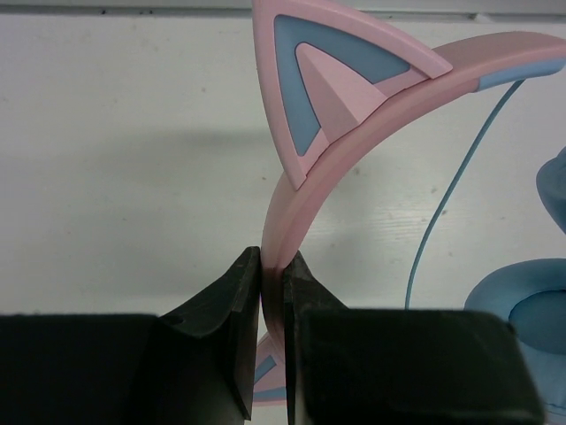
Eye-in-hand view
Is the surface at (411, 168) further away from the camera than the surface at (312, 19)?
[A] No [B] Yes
B
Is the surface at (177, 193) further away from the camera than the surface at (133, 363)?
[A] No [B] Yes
B
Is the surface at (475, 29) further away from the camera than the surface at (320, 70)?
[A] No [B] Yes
B
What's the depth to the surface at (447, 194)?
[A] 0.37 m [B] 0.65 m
A
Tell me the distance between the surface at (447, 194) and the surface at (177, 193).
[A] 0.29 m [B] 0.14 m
A
